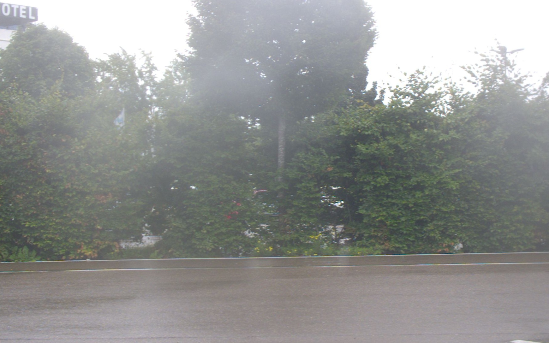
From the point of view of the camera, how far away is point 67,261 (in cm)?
1762

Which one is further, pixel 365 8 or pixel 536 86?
pixel 536 86

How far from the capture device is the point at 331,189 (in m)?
18.6

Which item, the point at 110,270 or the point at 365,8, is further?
the point at 365,8

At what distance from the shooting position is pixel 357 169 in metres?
18.3

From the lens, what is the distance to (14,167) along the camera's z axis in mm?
17495

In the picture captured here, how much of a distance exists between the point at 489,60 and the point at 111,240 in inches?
278

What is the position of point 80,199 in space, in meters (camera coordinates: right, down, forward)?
(-3.12, 0.44, 17.46)

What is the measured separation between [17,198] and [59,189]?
2.24 ft

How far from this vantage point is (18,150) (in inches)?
692

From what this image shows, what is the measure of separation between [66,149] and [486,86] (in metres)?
7.03

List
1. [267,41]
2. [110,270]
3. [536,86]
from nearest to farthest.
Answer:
[110,270] → [267,41] → [536,86]

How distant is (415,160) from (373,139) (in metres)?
0.84

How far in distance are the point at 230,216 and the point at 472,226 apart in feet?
12.8

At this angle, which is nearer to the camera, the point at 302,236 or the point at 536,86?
the point at 302,236

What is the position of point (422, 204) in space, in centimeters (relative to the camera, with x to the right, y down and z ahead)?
(236, 52, 1732)

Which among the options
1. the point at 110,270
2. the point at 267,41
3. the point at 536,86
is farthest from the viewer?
the point at 536,86

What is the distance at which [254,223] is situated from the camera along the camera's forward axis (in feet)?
60.6

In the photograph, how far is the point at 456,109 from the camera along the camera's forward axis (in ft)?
62.3

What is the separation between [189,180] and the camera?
17.5 m

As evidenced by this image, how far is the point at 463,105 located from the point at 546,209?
2511mm

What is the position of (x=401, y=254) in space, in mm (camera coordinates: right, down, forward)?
(2061, 1330, 17538)

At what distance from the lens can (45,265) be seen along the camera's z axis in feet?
57.7
